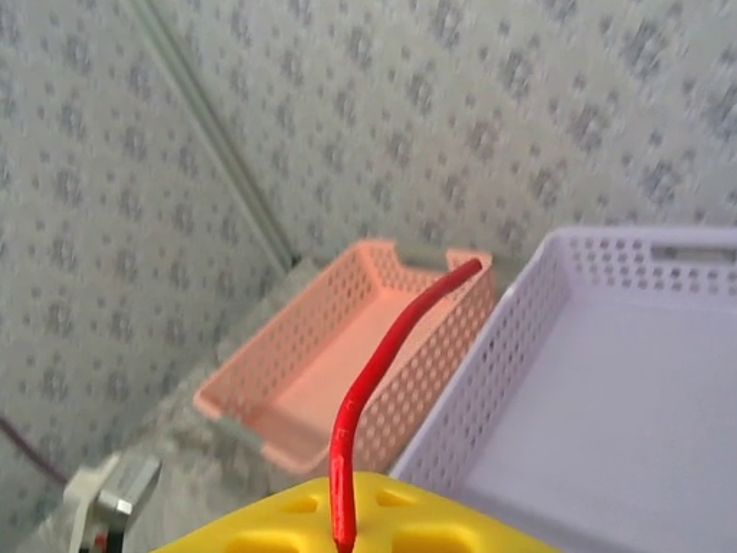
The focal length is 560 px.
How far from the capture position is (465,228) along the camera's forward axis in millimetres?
729

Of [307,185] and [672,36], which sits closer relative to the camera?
[672,36]

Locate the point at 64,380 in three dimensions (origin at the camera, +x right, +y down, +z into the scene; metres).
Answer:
(-0.407, 0.140, 0.726)

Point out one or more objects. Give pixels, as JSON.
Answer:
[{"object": "red cable", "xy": [374, 376]}]

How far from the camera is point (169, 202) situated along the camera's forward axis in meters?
0.830

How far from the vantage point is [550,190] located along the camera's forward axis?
625 millimetres

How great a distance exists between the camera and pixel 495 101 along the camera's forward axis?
0.592 meters

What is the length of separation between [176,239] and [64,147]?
7.87 inches

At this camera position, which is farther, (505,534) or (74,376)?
(74,376)

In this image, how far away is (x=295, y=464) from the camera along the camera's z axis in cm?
45.8

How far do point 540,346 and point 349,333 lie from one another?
9.71 inches

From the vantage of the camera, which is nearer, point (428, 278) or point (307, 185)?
point (428, 278)

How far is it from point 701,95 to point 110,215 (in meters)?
0.698

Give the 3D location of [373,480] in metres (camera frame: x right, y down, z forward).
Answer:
(0.001, 0.032, 0.087)

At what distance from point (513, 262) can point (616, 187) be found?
0.171m

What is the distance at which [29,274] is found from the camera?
68.8cm

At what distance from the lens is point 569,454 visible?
46.3 cm

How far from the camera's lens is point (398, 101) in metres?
0.661
